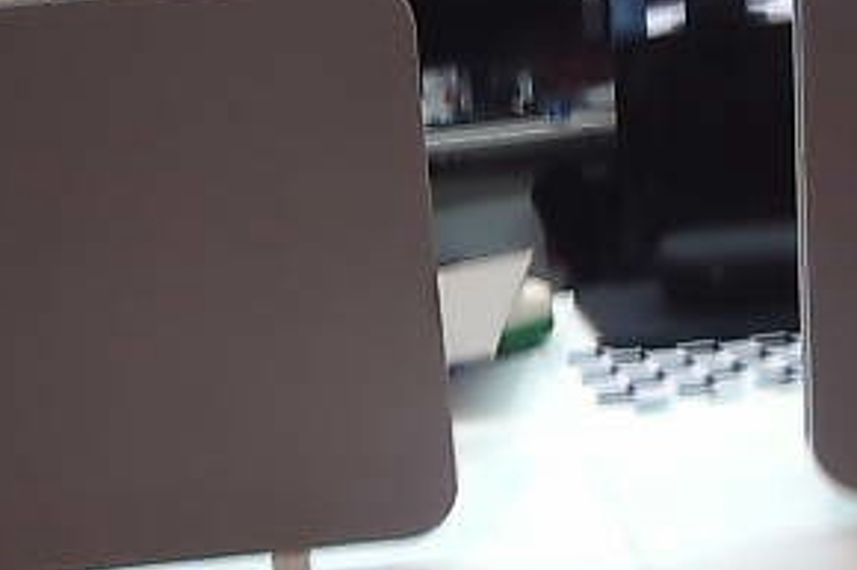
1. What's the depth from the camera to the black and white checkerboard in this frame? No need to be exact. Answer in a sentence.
The black and white checkerboard lies at roughly 114 centimetres from the camera.
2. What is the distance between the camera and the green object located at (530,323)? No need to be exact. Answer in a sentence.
In this image, the depth of the green object located at (530,323) is roughly 126 centimetres.
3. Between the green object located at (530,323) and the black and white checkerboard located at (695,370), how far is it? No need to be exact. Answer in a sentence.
A string stretched from the black and white checkerboard located at (695,370) to the green object located at (530,323) would measure 18 centimetres.
